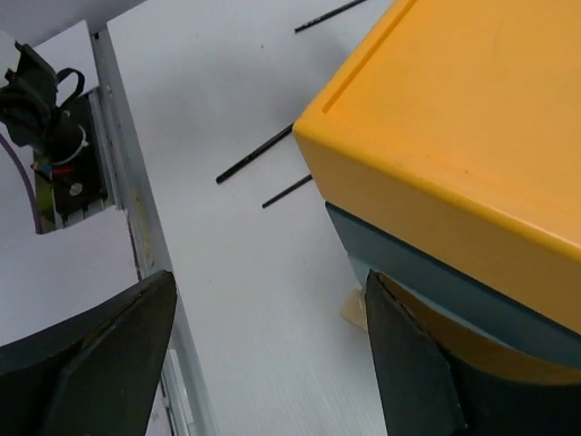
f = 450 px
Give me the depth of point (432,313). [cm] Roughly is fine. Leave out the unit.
10
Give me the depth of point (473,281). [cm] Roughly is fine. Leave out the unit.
24
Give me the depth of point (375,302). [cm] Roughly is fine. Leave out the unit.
13
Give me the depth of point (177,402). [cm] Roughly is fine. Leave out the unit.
41
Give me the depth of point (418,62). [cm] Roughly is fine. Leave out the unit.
22
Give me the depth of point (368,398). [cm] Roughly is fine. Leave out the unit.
37
